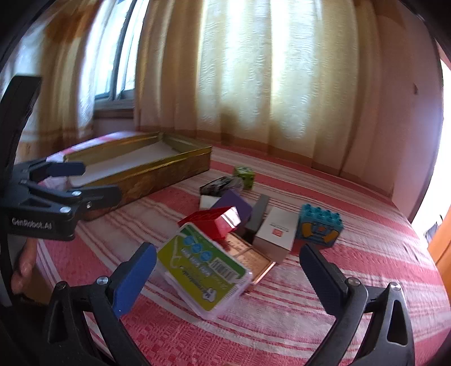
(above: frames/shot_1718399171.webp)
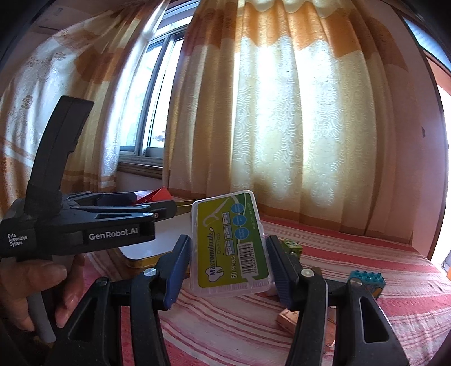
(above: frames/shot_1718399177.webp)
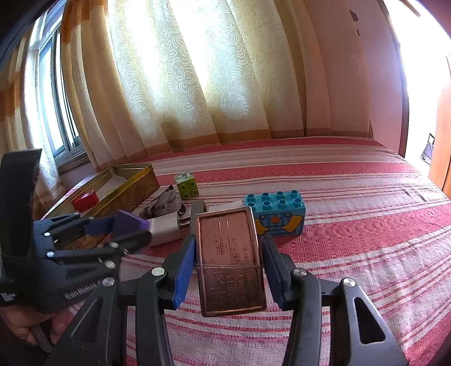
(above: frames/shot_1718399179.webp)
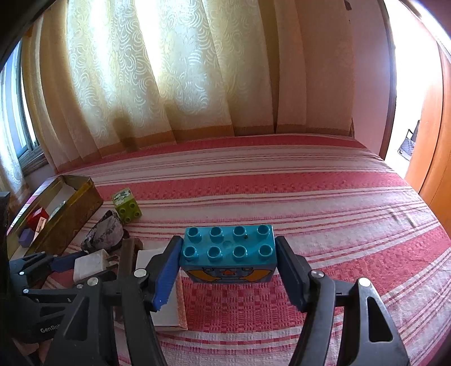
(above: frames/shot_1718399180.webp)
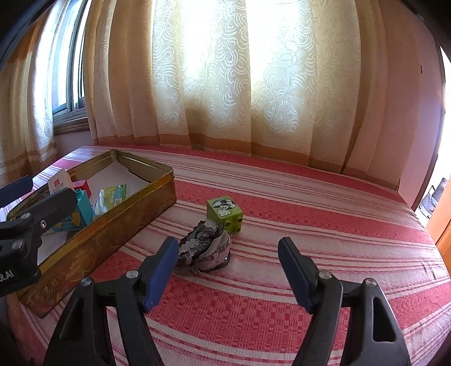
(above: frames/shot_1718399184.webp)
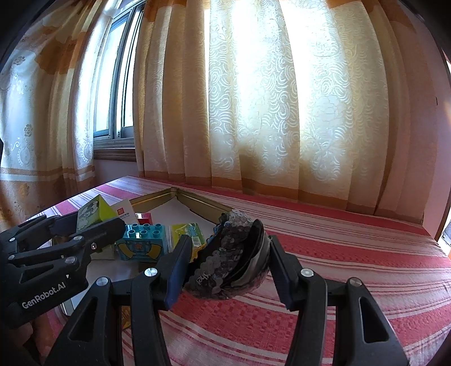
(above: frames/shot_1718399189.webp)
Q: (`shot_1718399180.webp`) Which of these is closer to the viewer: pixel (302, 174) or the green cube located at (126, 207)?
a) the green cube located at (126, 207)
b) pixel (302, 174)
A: a
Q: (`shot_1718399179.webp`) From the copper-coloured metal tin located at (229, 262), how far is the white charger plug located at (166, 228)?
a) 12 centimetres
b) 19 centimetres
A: a
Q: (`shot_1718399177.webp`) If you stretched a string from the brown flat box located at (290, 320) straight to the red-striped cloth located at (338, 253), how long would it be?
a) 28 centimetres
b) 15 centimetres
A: a
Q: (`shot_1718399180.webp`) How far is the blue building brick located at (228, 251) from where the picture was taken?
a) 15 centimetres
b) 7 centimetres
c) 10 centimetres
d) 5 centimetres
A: c
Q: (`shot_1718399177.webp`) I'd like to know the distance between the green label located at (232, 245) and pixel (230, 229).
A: 1 centimetre
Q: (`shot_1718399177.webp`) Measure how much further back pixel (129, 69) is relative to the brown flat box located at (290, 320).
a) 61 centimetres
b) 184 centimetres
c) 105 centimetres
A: a
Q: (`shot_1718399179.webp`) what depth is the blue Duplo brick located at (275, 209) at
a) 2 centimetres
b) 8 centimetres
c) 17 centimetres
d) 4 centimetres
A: c
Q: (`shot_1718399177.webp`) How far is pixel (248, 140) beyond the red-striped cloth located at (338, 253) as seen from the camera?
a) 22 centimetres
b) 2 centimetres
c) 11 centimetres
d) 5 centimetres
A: a
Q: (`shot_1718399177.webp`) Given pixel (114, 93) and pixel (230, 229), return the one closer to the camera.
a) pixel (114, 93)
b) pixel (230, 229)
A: b
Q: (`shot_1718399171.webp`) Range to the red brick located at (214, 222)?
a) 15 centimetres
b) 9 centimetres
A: a
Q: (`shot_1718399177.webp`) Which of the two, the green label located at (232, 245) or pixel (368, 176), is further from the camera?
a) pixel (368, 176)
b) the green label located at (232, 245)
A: a
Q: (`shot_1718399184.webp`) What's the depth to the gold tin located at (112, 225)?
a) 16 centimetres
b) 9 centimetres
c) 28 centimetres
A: a
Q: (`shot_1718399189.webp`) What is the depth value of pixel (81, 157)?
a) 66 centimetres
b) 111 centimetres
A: a
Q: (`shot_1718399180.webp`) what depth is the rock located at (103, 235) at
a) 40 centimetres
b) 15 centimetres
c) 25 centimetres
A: b
